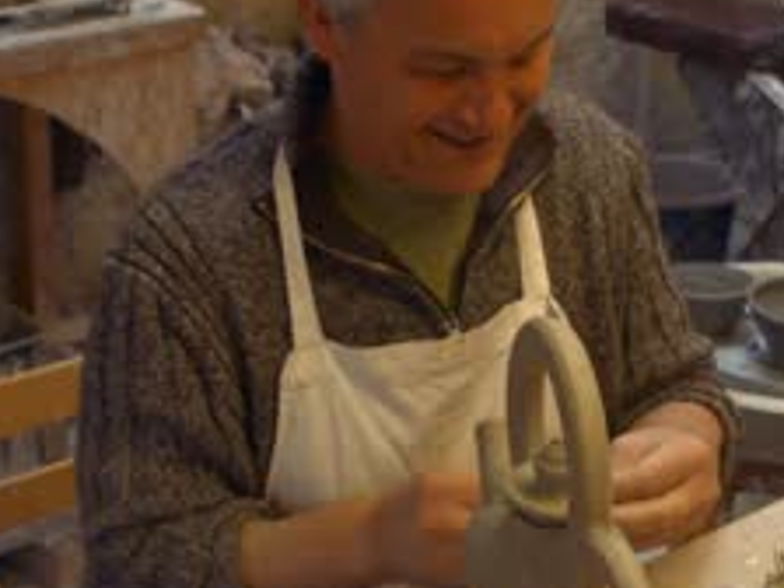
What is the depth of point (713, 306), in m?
2.934
